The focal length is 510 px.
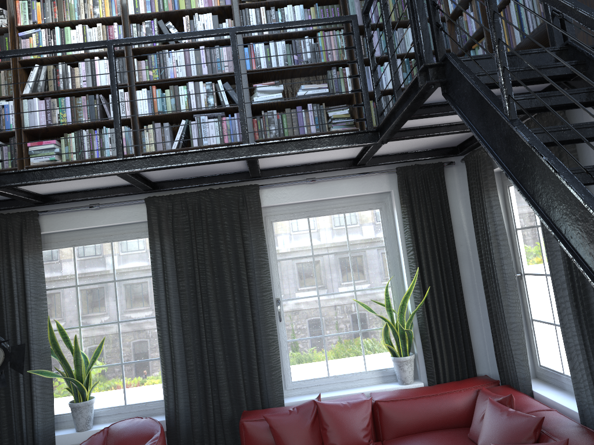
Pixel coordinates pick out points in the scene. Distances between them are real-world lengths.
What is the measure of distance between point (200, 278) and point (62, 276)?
1.22m

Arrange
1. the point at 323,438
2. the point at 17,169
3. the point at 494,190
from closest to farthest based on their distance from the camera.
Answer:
the point at 323,438 → the point at 494,190 → the point at 17,169

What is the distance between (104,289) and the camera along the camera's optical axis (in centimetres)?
434

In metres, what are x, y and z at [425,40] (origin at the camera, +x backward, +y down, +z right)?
(-2.38, -0.75, 0.59)

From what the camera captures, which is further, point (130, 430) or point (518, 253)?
point (518, 253)

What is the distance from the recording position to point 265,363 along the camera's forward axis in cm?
405

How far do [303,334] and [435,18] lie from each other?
285cm

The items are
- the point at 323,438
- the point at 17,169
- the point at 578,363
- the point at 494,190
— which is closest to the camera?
the point at 578,363

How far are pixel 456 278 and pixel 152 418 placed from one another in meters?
2.59

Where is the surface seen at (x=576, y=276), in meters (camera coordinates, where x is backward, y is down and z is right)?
(-2.77, 0.40, 1.51)

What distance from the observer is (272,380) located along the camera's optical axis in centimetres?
404

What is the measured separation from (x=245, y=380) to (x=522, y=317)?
87.0 inches

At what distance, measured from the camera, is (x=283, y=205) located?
4.46m

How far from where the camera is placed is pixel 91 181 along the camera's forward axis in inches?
153

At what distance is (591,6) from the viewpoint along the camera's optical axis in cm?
249

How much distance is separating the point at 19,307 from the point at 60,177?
1333 mm

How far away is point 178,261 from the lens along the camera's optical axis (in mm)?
4120

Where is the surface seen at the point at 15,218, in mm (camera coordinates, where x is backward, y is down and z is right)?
(-4132, 135, -2259)

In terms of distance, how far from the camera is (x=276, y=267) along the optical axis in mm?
4387

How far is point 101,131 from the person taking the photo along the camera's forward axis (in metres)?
4.15

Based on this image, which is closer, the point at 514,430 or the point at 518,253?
the point at 514,430

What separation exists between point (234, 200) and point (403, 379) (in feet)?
6.57

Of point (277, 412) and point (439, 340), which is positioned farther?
point (439, 340)
